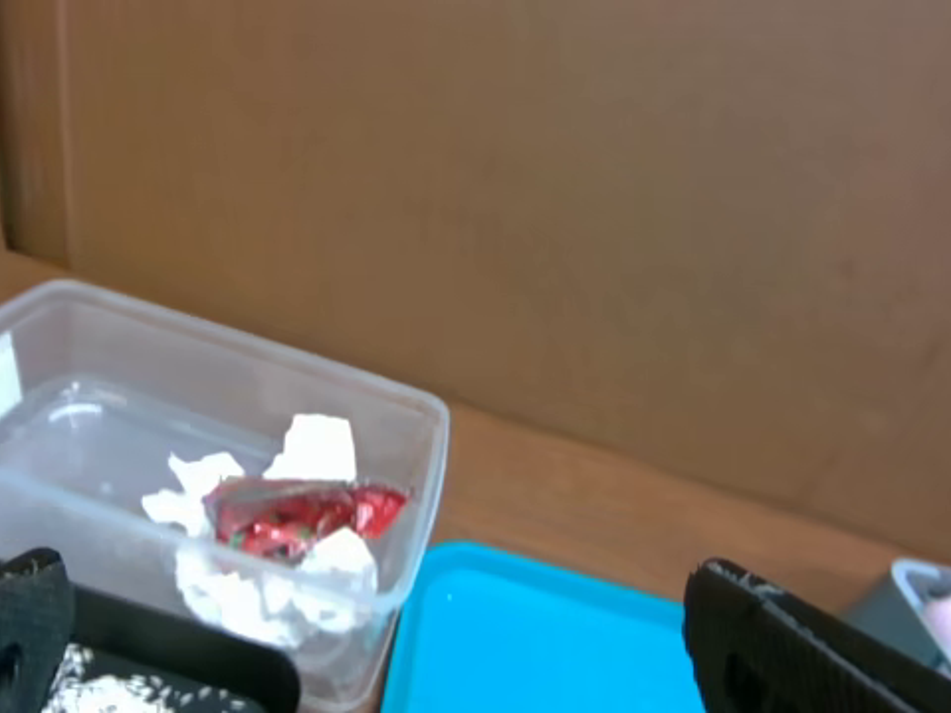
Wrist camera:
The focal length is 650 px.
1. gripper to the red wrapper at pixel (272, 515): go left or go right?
Pretty sure it's left.
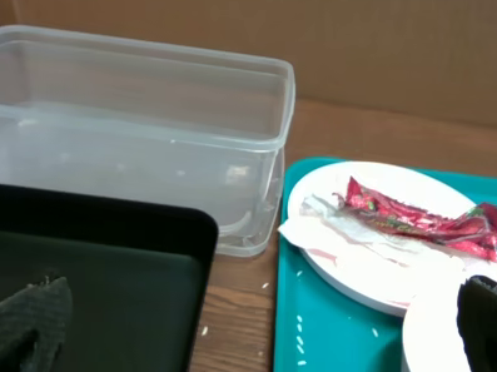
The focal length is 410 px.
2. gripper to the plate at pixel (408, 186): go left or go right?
Pretty sure it's right.
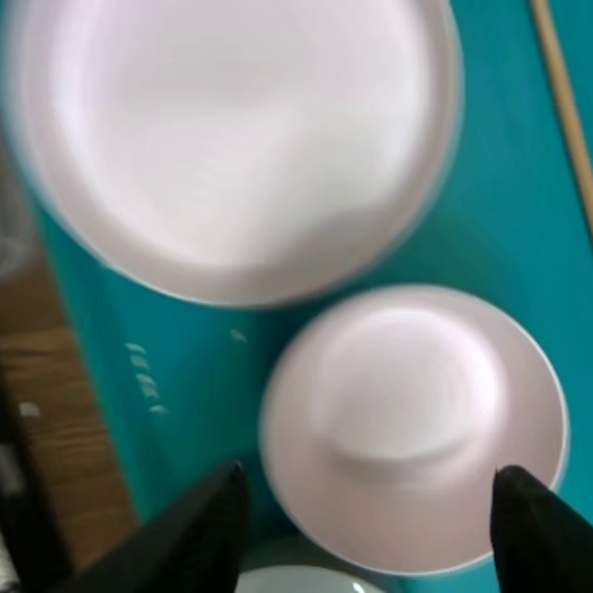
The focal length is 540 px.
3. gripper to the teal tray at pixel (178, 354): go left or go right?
Pretty sure it's left.
